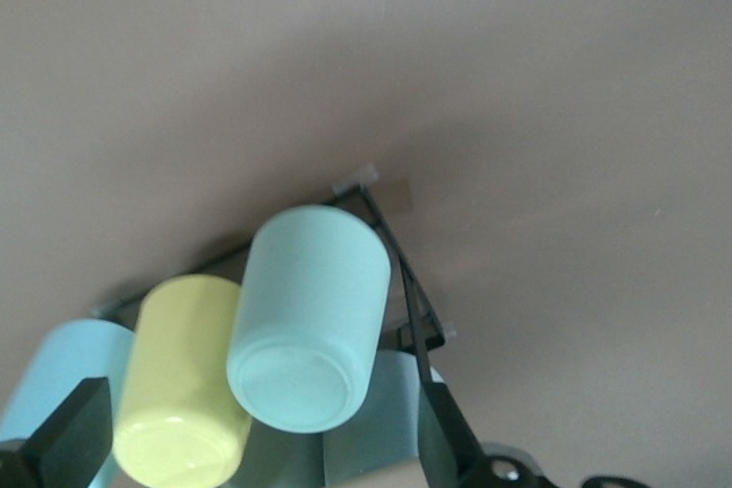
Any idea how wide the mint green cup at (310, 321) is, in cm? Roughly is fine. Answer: about 6 cm
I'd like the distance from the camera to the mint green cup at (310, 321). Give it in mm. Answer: about 205 mm
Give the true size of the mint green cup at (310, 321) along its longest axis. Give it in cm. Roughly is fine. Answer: about 10 cm
